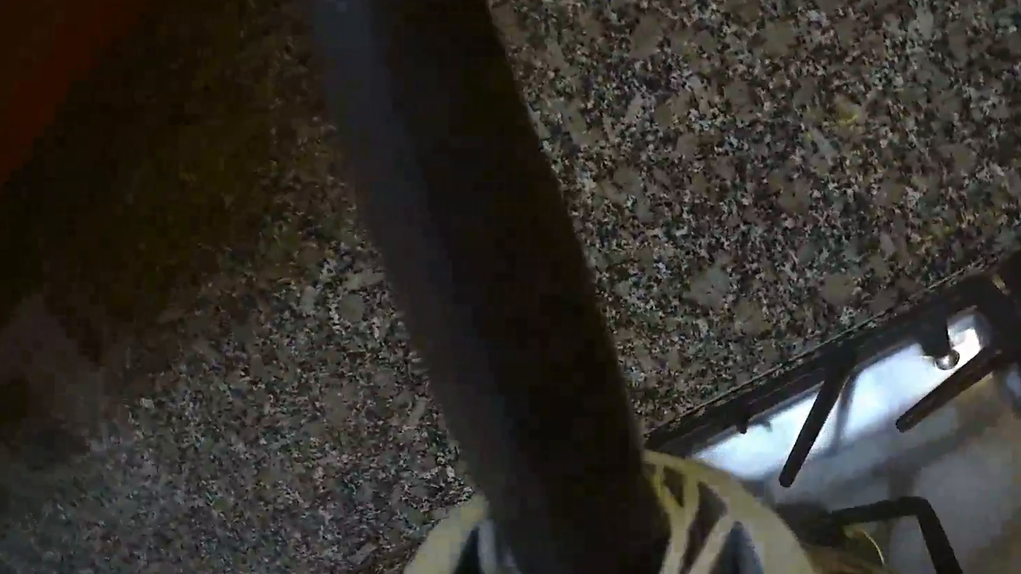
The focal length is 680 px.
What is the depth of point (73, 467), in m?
0.61
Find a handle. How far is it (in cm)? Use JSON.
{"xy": [458, 193], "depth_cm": 7.5}
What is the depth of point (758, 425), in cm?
39.2
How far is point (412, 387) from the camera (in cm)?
52.2
